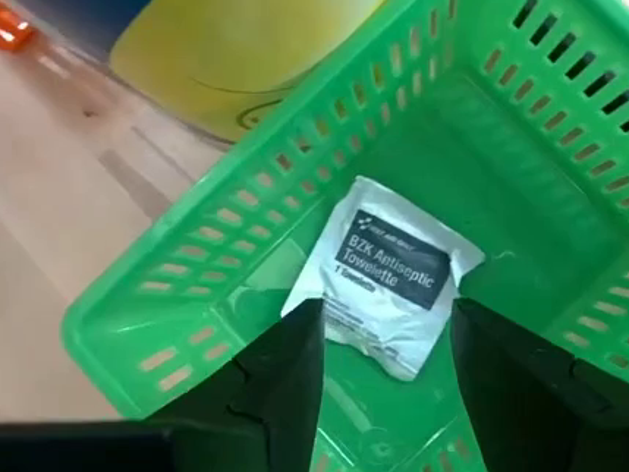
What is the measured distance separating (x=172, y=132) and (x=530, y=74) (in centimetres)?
13.0

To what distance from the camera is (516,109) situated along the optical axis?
15.6 centimetres

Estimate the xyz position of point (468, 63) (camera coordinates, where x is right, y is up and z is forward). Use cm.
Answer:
(5.2, 5.8, 15.7)

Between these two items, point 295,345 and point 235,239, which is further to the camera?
point 235,239

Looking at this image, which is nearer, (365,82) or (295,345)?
(295,345)

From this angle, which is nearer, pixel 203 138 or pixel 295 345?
pixel 295 345

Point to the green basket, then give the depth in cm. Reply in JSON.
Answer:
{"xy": [560, 249], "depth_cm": 15.5}

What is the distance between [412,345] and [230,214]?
0.07 metres

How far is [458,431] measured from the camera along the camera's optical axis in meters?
0.16

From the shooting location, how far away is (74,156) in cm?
19.2

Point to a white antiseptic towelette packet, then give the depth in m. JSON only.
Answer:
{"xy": [380, 276], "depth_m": 0.159}

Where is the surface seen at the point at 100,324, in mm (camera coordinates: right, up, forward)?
(-53, -22, 121)

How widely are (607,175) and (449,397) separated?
3.52 inches

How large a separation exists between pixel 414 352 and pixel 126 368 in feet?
0.29

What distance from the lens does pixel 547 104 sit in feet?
0.47

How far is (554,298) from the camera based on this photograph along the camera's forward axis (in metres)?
0.15

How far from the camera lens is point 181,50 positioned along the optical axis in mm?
96

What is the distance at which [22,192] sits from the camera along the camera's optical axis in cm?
19.3

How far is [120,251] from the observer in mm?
186
